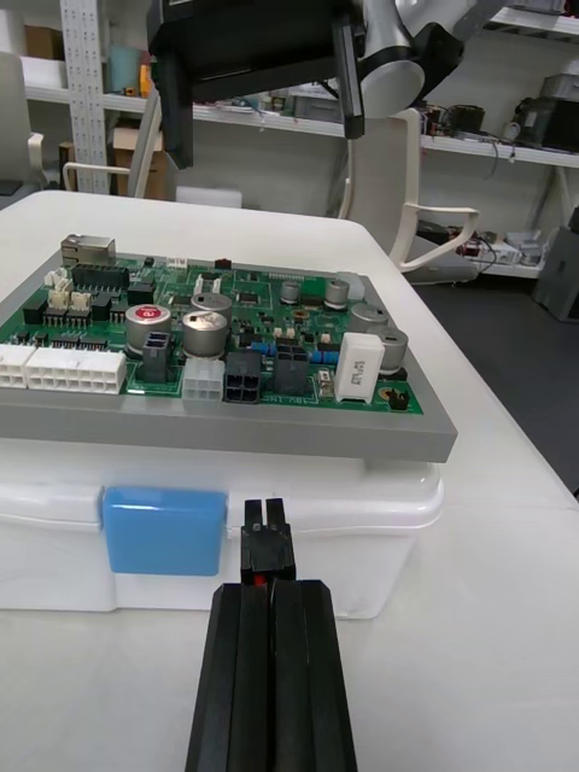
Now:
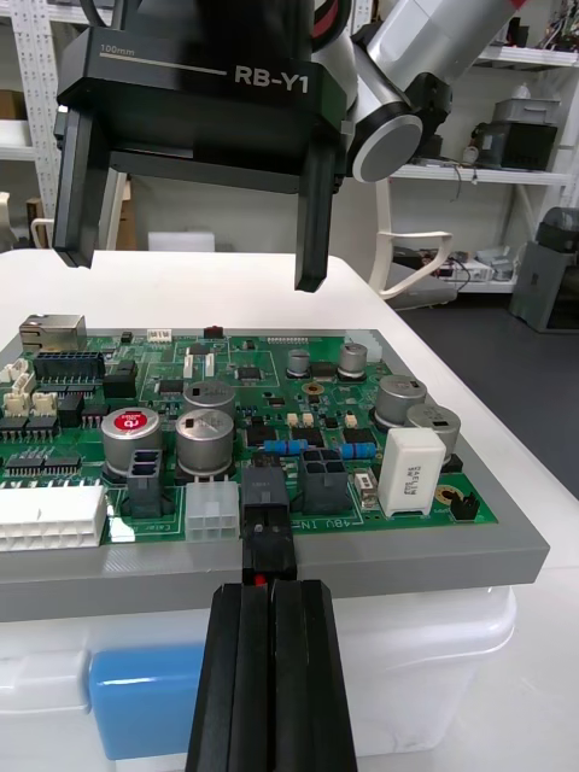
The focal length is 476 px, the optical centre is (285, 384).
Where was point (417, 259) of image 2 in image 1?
[444, 236]
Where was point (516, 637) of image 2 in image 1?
[461, 554]
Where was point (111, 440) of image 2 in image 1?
[132, 324]
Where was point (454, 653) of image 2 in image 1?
[387, 526]
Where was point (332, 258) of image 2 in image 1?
[351, 223]
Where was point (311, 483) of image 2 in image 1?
[280, 367]
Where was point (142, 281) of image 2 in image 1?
[167, 230]
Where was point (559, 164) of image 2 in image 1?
out of view
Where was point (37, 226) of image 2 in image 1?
[69, 169]
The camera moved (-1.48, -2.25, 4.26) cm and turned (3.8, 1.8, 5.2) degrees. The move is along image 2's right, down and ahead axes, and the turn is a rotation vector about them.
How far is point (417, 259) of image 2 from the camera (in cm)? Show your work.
Match in image 1: (444, 236)
Lens distortion: small
Corrected for the turn = (444, 236) rotated by (-3.8, -1.8, -5.2) degrees = (413, 259)
Shift in x = 413 - 417 = -4 px, too small to triangulate
Depth: about 231.8 cm
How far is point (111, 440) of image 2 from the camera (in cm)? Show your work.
Match in image 1: (132, 324)
Lens distortion: small
Corrected for the turn = (132, 324) rotated by (-3.8, -1.8, -5.2) degrees = (113, 370)
Shift in y = 370 - 440 = -70 px
Pixels from centre = 370 - 384 = -14 px
Depth = (focal length * move down - pixels from centre * move ahead) / shift = (476 * (-2.25) - (-14) * 4.26) / (-70) = (-1071 - (-59.64)) / (-70) = -1011.36 / (-70) = 14.4 cm
